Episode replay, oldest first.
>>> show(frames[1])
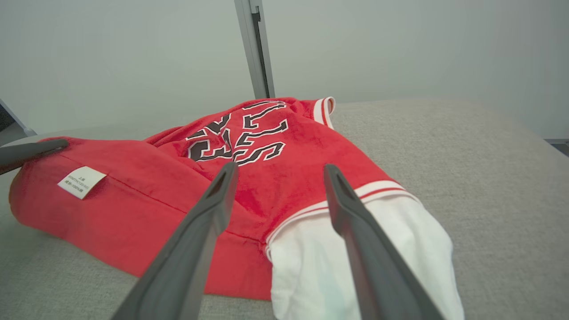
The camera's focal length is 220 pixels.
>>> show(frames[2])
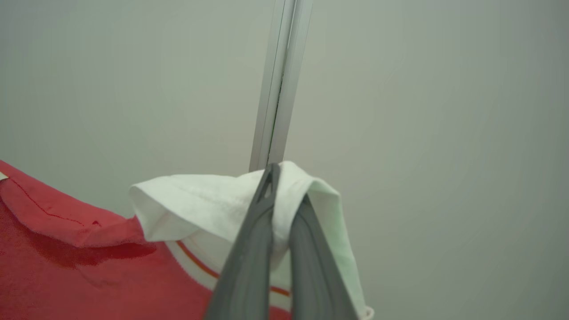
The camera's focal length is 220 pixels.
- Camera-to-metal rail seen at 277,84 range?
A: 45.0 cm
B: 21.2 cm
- A
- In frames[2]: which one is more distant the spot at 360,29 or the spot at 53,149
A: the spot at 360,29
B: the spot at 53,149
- B
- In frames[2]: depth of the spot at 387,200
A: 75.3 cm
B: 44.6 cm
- B
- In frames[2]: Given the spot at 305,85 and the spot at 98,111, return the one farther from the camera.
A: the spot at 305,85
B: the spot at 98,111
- B
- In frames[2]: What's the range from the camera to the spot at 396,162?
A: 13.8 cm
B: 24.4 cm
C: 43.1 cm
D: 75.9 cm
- C
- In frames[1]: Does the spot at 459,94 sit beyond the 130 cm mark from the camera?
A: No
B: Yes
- A
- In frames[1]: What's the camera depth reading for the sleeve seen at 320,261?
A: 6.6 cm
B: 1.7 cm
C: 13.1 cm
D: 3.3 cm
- C
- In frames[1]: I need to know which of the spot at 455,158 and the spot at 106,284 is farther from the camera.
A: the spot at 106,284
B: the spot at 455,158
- B
